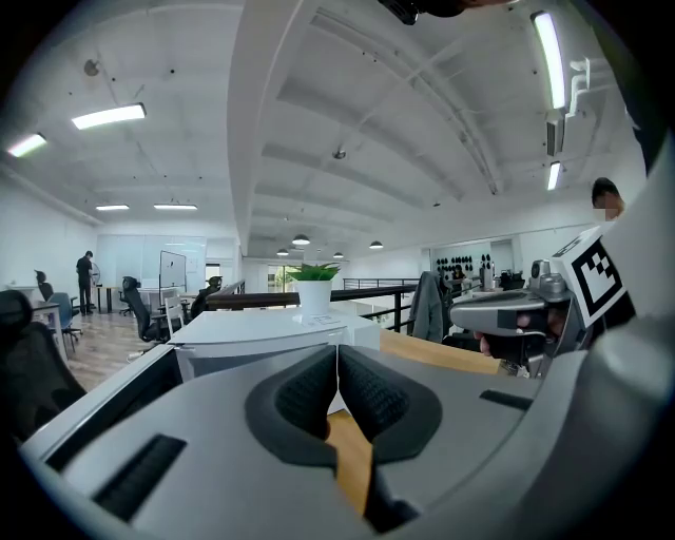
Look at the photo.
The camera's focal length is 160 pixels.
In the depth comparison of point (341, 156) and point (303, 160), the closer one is point (341, 156).
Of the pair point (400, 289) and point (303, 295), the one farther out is point (400, 289).
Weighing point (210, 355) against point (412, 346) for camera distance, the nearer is point (210, 355).
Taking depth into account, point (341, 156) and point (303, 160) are 1.52 m apart.
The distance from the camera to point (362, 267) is 6.95 m.
